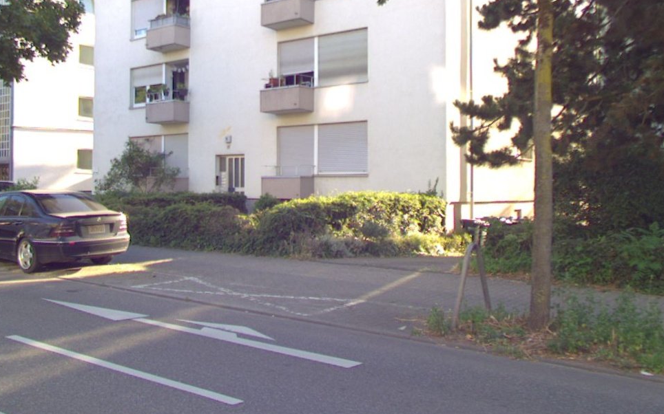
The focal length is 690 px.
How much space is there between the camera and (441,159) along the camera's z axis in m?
19.8

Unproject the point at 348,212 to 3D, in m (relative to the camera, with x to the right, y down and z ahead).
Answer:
(0.35, 0.10, 15.65)

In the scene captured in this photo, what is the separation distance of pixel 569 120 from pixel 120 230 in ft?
25.0

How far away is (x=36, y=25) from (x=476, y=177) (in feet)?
44.3

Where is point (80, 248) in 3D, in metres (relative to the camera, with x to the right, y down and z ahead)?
(-4.22, 0.70, 11.20)

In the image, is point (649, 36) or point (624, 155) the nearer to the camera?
point (649, 36)

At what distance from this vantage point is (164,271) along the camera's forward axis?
38.1 feet

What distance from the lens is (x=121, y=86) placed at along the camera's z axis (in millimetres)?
27750

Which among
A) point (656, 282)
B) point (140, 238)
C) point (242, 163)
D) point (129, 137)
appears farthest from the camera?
point (129, 137)

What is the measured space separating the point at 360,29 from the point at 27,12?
10.9 m

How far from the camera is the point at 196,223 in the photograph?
50.2 feet

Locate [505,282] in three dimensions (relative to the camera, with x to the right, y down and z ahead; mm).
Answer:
(2579, 1089, 10897)

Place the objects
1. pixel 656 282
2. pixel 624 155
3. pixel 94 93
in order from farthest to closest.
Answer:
pixel 94 93
pixel 624 155
pixel 656 282

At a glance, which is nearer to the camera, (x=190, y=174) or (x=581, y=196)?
(x=581, y=196)

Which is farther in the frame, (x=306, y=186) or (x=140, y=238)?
(x=306, y=186)

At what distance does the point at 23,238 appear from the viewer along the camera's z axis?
11315 mm

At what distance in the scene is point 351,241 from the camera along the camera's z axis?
14.8 meters

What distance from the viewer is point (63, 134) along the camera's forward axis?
3390cm

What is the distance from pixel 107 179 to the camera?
85.5 feet

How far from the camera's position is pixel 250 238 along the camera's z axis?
14187 mm

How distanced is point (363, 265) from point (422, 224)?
7135 mm

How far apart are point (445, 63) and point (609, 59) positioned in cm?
831

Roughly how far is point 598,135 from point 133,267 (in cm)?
815
